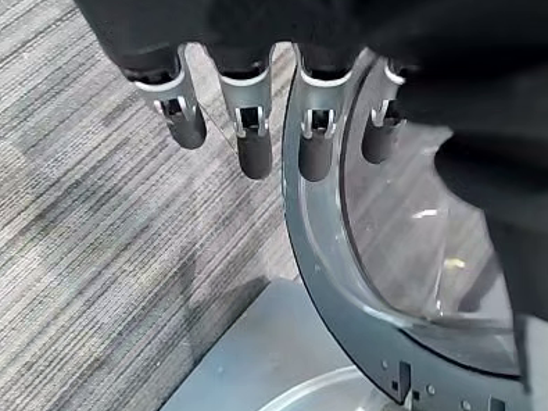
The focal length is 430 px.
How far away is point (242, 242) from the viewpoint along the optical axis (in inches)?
26.16

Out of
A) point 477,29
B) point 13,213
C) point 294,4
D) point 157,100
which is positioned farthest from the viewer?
point 13,213

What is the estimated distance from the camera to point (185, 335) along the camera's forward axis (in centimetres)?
61.8

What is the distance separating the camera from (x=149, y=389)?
0.59m

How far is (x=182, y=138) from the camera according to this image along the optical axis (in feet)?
0.60

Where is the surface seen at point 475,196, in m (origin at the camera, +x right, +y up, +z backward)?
(0.029, 0.001, -0.062)

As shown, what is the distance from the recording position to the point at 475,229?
300 millimetres

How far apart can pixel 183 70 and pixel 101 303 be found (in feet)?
1.65

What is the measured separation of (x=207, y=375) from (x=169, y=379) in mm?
77

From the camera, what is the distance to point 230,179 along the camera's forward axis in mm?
654

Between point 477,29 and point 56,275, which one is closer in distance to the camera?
point 477,29

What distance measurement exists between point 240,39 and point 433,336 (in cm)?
31.7

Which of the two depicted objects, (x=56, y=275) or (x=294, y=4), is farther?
(x=56, y=275)

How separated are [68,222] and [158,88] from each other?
1.541ft

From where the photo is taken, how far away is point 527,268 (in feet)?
0.19

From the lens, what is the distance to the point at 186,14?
0.247ft

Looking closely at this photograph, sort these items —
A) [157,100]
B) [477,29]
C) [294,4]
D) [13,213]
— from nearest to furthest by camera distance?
[477,29] → [294,4] → [157,100] → [13,213]

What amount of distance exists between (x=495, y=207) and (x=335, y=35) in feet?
0.12

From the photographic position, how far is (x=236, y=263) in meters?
0.66

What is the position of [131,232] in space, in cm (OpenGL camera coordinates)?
(-18.8, -3.7, -58.4)

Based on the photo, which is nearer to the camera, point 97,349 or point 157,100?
point 157,100

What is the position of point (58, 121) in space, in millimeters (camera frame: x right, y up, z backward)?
(-258, 99, -550)
